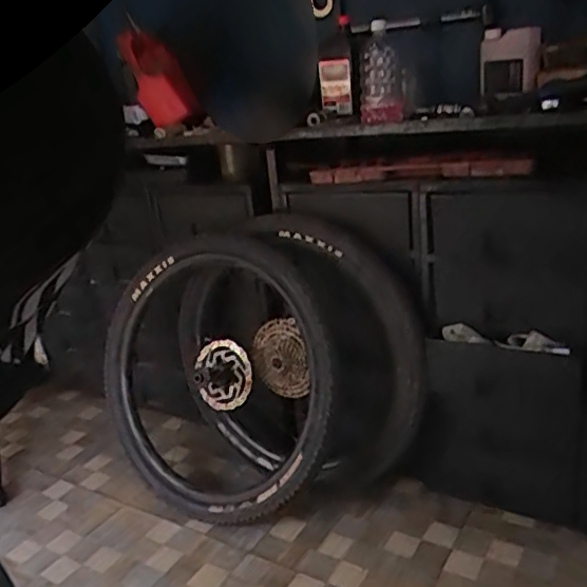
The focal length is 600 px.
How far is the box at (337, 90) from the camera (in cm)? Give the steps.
Endpoints: (334, 59), (337, 114)
Real span ~ 14.5 cm
Span in pixels = sqrt((337 - 334)**2 + (114 - 59)**2) = 55 px
Distance from the camera = focal length * real span / span in pixels = 600 * 14.5 / 55 = 158.2 cm
